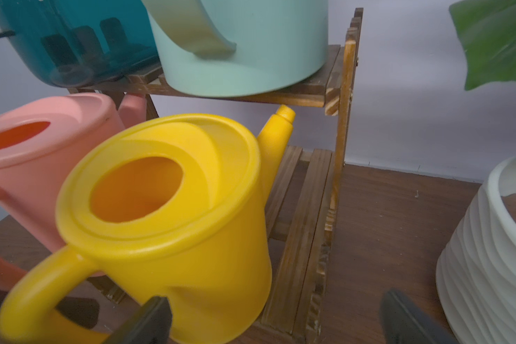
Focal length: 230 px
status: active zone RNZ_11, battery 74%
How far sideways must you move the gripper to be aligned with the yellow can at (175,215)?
From here, 3.9 cm to the left.

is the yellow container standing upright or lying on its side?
it's standing upright.

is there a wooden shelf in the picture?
yes, there is

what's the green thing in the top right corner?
it looks like part of a big green leaf.

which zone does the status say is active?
the active zone is RNZ_11.

